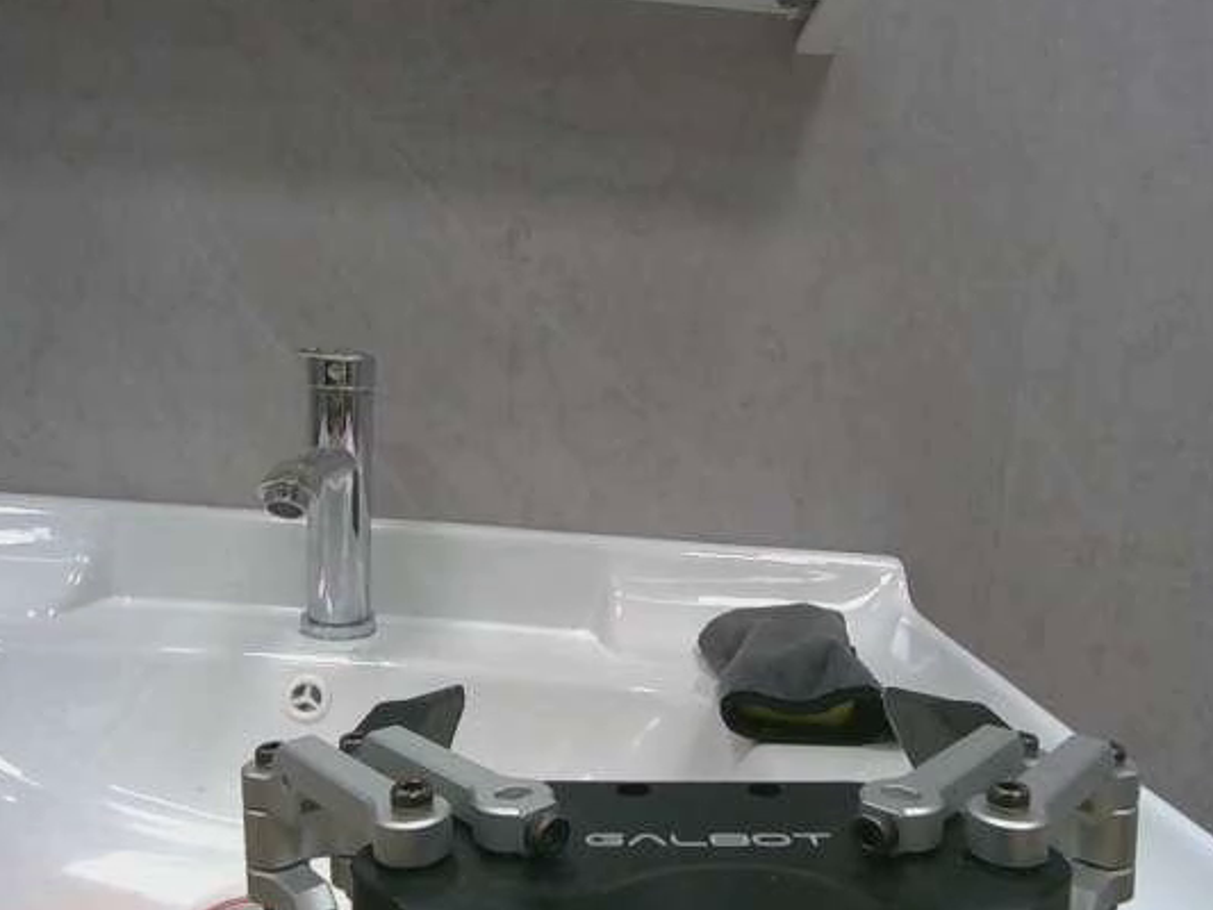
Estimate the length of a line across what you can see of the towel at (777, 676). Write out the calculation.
Real size ~ 8.5 cm
Edge pixels: (714, 680), (869, 671)
Size in the image = sqrt((869 - 714)**2 + (680 - 671)**2) = 155 px
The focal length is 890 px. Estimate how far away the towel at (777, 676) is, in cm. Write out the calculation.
Distance = focal length * real size / size in the image = 890 * 8.5 / 155 = 48.8 cm
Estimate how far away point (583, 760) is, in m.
0.553
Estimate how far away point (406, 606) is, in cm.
65.0
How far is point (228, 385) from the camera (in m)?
0.656
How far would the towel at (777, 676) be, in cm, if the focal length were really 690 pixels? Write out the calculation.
Distance = focal length * real size / size in the image = 690 * 8.5 / 155 = 37.8 cm
